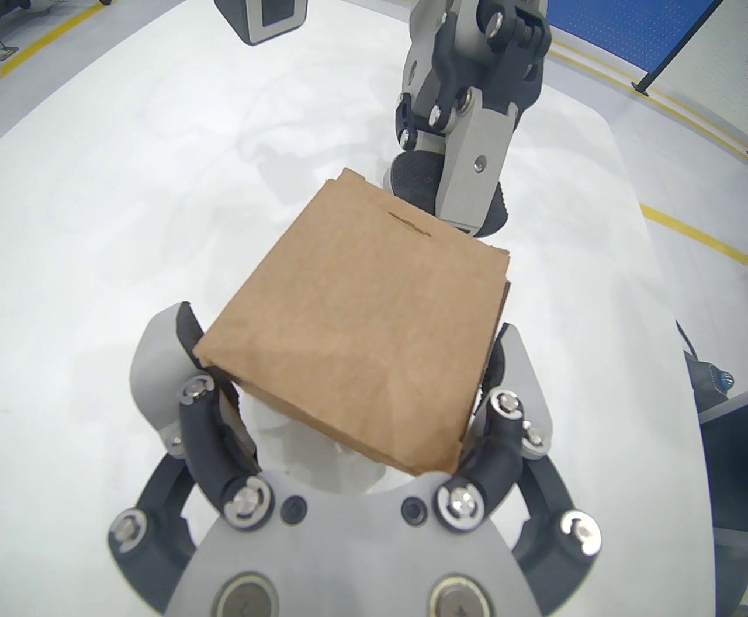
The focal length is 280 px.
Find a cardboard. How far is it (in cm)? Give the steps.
Pixel: (362, 328)
Endpoints: (261, 263), (480, 377)
Span in pixels = sqrt((480 - 261)^2 + (377 - 263)^2) = 247 px
Actual span ≈ 8.1 cm
Distance from the camera = focal length * actual span / span in pixels = 280 * 8.1 / 247 = 9.2 cm
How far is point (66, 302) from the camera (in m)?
0.14
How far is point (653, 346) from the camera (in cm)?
22.7
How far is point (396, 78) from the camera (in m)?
0.30
